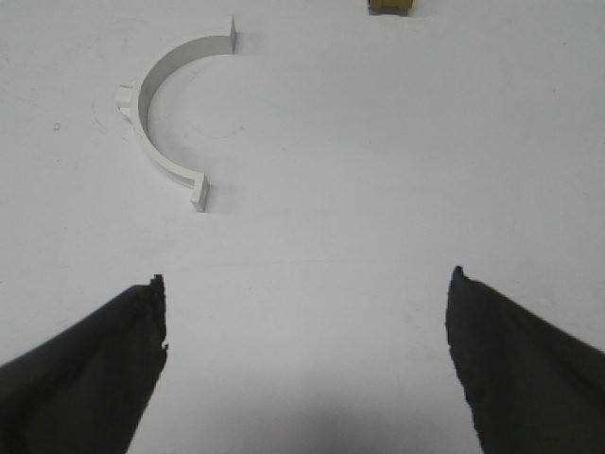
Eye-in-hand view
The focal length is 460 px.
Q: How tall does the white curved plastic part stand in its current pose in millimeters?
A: It's 19 millimetres tall.
